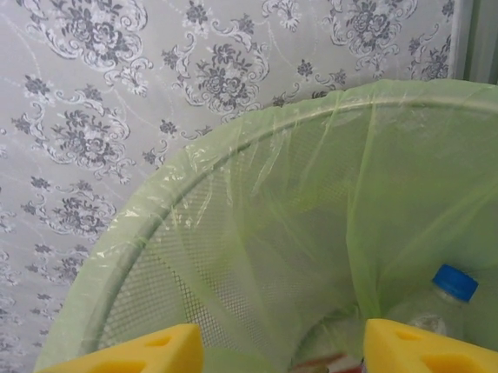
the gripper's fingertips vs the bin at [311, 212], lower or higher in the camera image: lower
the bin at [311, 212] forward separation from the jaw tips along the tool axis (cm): 17.0
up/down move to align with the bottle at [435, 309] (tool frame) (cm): 11.3 down
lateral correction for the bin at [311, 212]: right
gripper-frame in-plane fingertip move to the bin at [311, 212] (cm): 2.5 right, 4.4 down
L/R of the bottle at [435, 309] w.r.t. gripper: right
